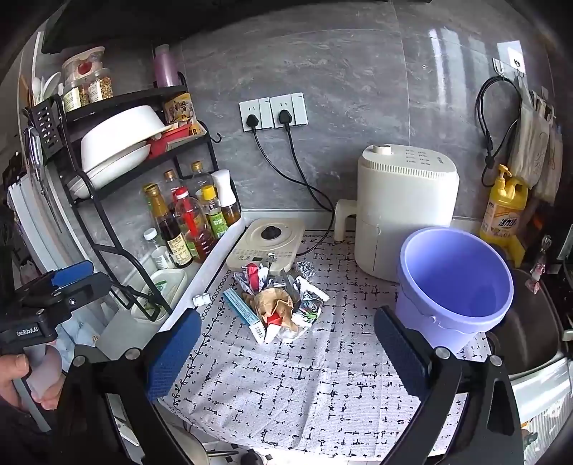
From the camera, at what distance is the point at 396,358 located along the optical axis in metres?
0.083

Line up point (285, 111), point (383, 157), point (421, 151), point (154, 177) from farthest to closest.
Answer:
point (154, 177) → point (285, 111) → point (421, 151) → point (383, 157)

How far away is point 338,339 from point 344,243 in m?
0.288

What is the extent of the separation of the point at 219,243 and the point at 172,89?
0.462m

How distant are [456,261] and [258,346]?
396 mm

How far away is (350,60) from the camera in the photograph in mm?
365

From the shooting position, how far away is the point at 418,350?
69 millimetres

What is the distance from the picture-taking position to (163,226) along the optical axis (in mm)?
522

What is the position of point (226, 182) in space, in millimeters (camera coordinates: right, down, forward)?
(-169, -179, 592)

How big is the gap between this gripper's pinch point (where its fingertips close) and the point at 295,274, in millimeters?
382

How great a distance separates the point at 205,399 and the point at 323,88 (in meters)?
0.697

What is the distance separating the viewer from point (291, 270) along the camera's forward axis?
529 millimetres

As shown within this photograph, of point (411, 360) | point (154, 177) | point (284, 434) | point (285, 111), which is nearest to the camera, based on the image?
point (411, 360)

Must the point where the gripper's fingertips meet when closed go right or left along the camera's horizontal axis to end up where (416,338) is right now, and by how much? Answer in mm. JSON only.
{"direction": "right", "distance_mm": 55}

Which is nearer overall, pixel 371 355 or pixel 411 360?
pixel 411 360

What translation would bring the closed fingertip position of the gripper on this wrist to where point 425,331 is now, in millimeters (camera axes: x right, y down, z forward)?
(183, 78, 105)

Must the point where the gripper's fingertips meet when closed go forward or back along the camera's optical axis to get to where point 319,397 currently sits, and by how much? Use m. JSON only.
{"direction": "forward", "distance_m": 0.150}

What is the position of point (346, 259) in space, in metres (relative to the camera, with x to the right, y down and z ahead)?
(0.146, 0.035, 0.528)

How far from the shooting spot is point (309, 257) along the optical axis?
555mm

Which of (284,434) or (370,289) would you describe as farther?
(370,289)

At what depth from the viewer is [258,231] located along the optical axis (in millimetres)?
641

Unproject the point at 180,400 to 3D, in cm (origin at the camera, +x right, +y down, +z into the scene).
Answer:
(-18.7, 27.5, 28.4)

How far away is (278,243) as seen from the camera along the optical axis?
0.579 meters

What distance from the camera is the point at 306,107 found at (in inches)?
18.51

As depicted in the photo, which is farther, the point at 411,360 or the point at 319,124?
the point at 319,124

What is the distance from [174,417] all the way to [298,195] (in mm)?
627

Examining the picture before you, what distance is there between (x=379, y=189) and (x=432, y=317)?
8.92 inches
